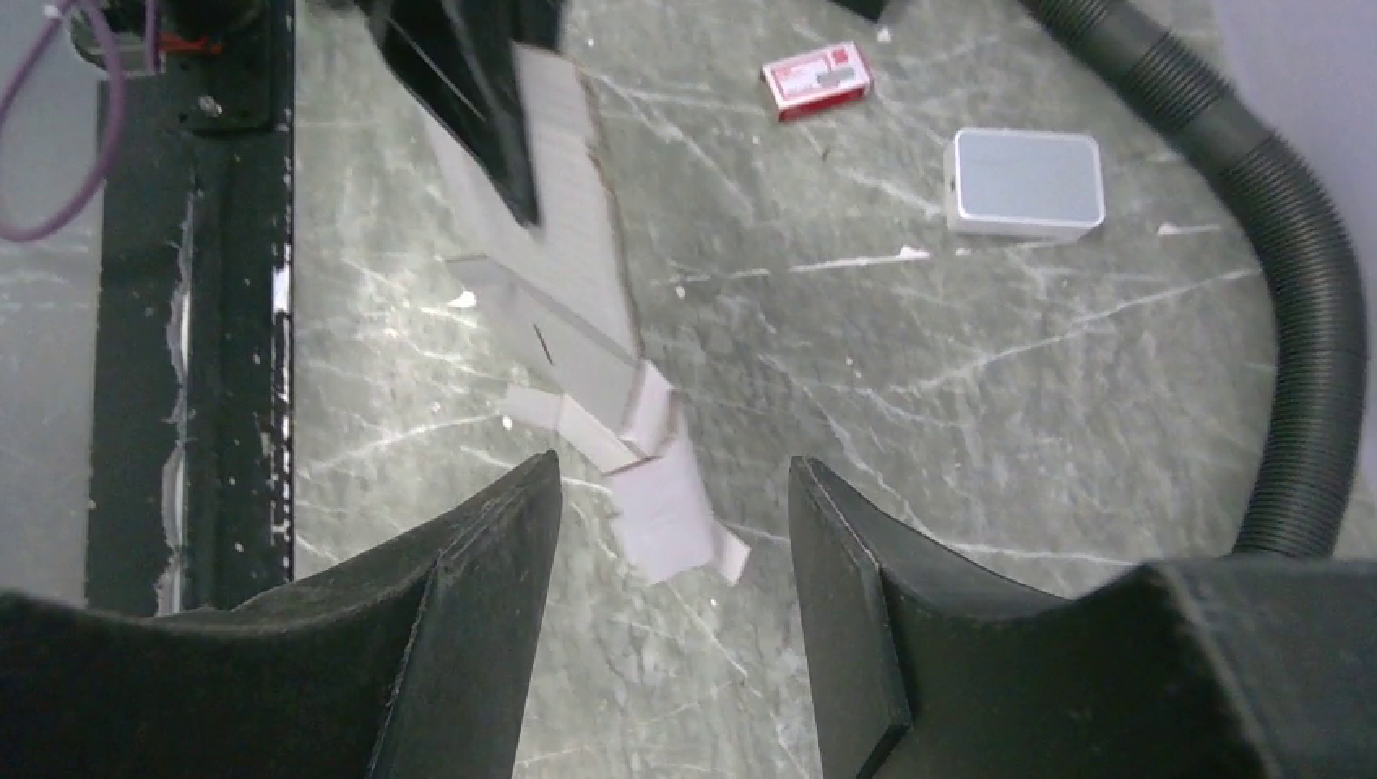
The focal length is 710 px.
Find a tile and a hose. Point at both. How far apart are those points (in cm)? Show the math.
Tile: pixel (1027, 180), depth ~ 48.7 cm
Hose: pixel (1298, 323), depth ~ 47.4 cm
Offset in the image plane ~ 20.6 cm
Depth offset = 48.7 - 47.4 = 1.3 cm
Distance = sqrt(offset in the image plane**2 + depth offset**2) = sqrt(20.6**2 + 1.3**2) = 20.6 cm
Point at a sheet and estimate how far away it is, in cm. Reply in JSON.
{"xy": [569, 309], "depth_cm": 28.9}
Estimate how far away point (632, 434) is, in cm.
26.1
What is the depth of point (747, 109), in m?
0.51
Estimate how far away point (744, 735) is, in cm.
41.8
